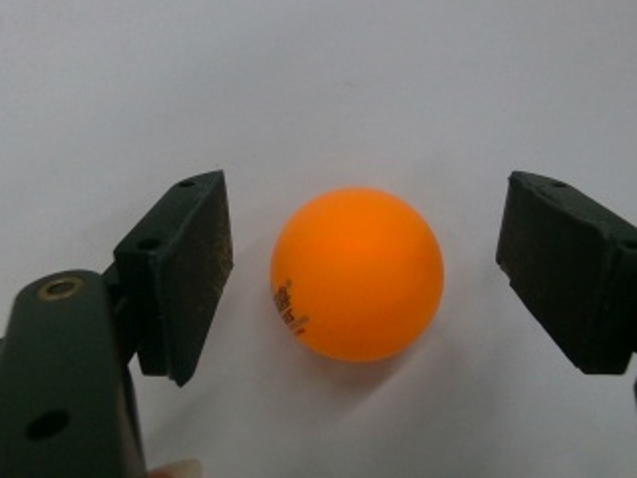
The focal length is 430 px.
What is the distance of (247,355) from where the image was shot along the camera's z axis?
0.365 feet

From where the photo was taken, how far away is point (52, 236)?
4.71 inches

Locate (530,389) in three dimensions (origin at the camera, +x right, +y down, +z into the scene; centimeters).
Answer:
(5.6, 4.0, 11.1)

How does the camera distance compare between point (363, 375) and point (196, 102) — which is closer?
point (363, 375)

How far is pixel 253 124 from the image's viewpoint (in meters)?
0.135

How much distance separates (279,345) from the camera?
112mm

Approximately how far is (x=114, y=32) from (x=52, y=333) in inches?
4.74

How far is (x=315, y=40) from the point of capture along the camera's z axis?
0.147m

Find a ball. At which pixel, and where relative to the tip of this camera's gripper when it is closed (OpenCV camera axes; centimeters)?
[359,273], offset (-0.2, 1.1, -2.3)

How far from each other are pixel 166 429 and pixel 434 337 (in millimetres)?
71

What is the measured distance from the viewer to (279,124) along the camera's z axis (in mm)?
135

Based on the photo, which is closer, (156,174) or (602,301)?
(602,301)

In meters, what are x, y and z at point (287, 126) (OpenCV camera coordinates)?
(-0.009, -0.035, 0.135)

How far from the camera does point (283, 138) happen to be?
0.438 feet

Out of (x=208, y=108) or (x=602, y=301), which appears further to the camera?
(x=208, y=108)

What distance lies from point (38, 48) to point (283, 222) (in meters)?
0.098

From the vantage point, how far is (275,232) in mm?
123

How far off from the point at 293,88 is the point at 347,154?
29mm
